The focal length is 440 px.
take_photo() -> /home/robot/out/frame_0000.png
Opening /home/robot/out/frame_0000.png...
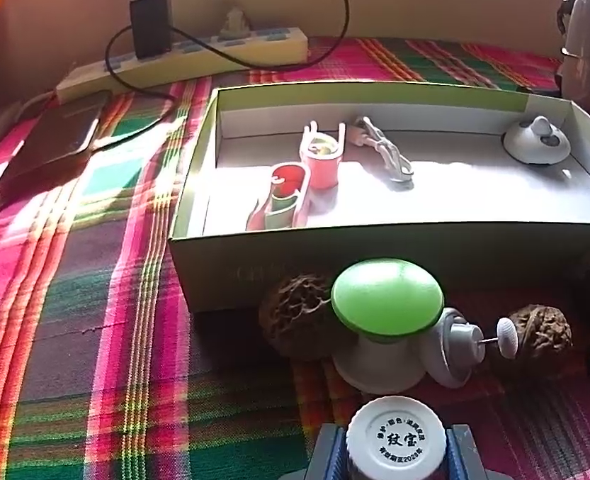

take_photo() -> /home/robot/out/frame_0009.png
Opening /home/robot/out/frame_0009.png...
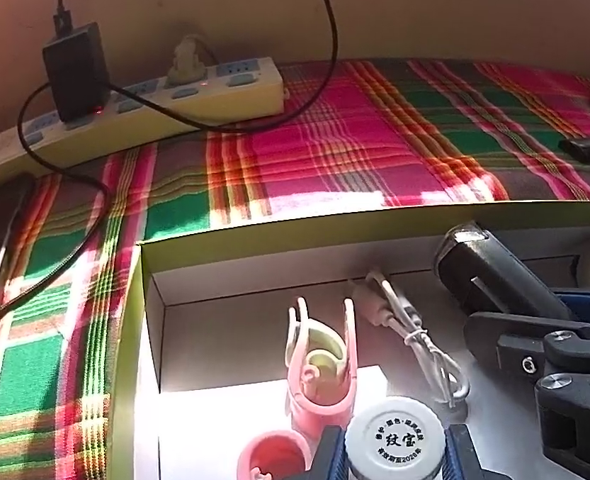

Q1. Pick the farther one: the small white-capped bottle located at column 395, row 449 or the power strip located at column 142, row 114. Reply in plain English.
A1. the power strip

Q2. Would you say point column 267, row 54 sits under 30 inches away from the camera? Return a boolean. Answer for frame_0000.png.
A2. true

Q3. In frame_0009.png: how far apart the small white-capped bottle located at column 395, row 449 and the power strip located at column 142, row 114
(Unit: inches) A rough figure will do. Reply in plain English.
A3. That's roughly 11 inches.

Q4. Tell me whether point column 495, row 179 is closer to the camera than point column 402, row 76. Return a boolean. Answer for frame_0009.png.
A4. true

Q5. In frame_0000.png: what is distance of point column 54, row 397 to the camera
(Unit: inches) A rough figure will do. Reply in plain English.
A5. Roughly 6 inches.

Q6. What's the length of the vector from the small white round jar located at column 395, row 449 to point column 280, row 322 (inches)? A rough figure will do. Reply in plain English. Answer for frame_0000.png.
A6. Close to 2 inches.

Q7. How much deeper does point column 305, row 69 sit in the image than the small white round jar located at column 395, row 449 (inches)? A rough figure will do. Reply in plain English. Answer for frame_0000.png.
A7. Just about 12 inches.

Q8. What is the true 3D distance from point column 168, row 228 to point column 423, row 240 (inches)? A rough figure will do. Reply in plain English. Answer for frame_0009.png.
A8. About 5 inches.

